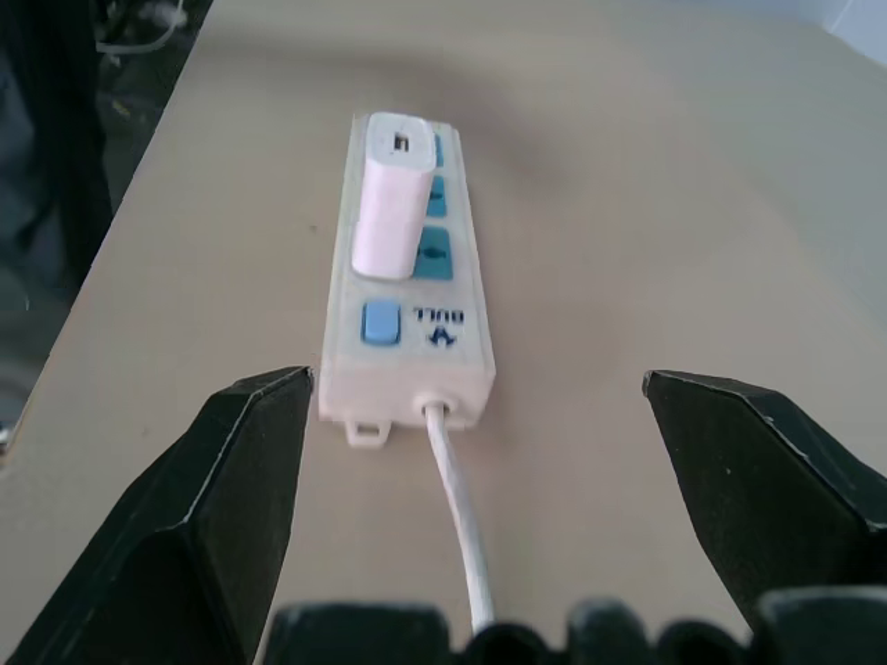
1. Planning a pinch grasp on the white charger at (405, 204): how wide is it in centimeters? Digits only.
2.1
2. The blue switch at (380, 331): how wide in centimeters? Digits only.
1.2
